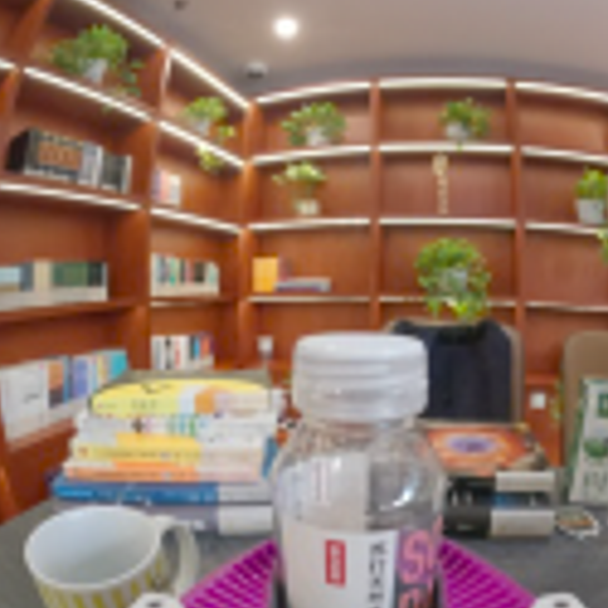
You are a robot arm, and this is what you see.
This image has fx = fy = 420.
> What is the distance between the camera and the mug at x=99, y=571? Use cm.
From the lens, the mug at x=99, y=571 is about 19.6 cm away.
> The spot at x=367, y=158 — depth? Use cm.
The camera sees the spot at x=367, y=158 at a depth of 244.6 cm.
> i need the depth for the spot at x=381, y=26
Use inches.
The distance between the lens and the spot at x=381, y=26 is 74.3 in.
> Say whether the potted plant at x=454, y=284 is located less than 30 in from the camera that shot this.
nope
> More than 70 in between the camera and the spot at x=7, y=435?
nope
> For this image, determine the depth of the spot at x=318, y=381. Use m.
The estimated depth of the spot at x=318, y=381 from the camera is 0.100 m.
